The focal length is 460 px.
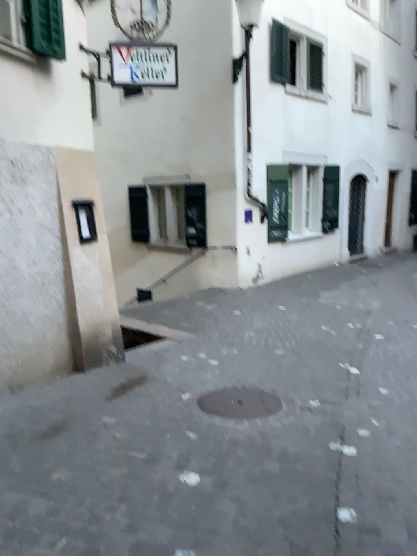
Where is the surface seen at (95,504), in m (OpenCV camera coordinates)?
(-0.56, 1.16, 2.31)

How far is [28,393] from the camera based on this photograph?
3.86 m

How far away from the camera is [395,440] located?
3.21m

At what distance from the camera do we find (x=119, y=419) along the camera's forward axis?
3443mm

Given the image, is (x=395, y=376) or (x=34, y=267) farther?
(x=395, y=376)

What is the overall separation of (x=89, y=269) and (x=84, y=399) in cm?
151

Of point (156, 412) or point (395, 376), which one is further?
point (395, 376)

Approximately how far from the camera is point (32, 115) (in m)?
3.97

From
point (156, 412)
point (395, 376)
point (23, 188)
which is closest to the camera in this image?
point (156, 412)

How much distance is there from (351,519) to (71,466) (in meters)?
1.56

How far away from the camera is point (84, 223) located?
15.8 ft

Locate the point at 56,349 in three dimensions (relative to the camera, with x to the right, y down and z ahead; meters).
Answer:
(-1.43, 0.74, 4.38)

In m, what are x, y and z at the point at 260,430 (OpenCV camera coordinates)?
(0.38, 1.14, 3.35)

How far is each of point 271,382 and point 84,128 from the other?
3.26 meters

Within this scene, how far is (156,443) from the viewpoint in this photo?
10.1ft

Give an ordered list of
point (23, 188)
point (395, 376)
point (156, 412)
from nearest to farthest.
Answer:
point (156, 412) < point (23, 188) < point (395, 376)

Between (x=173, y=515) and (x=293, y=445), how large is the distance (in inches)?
45.3

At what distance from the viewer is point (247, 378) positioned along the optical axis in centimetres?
459

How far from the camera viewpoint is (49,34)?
397 centimetres

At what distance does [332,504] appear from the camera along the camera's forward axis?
2.42 metres

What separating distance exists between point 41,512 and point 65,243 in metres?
2.73

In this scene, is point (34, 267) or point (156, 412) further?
point (34, 267)

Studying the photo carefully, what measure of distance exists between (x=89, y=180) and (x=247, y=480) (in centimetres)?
350
